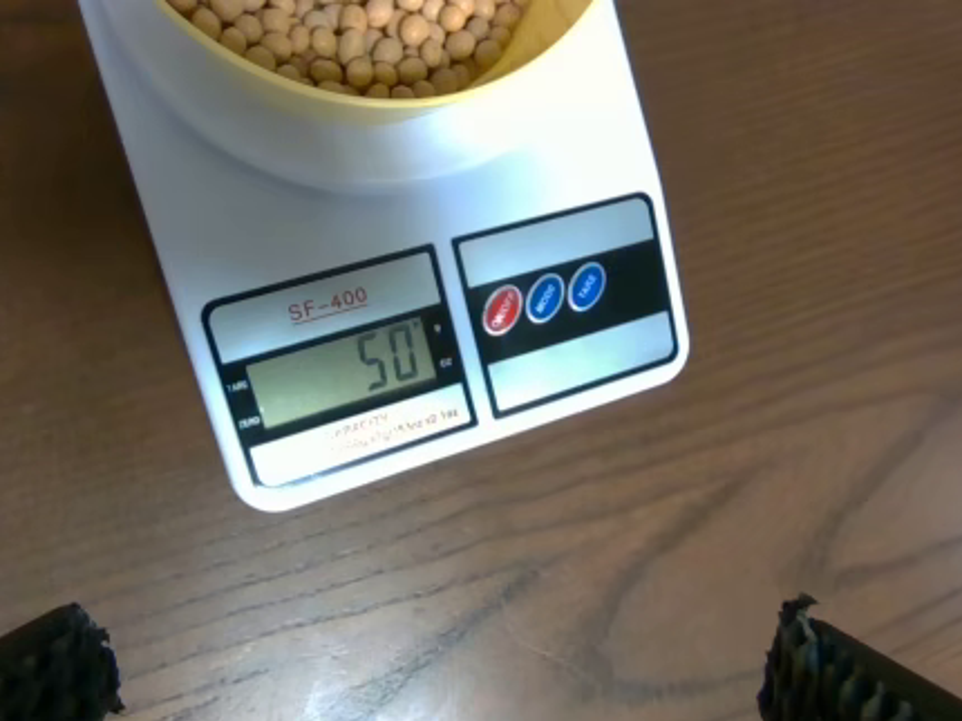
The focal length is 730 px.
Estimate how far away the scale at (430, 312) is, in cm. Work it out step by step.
True size ≈ 15.0 cm
Opposite edges: (162, 262), (640, 113)
Size in pixels = √((640 − 162)² + (262 − 113)²) = 501 px
Distance from the camera = focal length × true size ÷ size in pixels = 730 × 15.0 ÷ 501 = 21.9 cm
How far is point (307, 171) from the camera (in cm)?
19.1
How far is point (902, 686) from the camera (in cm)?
7.6
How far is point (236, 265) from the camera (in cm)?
19.5
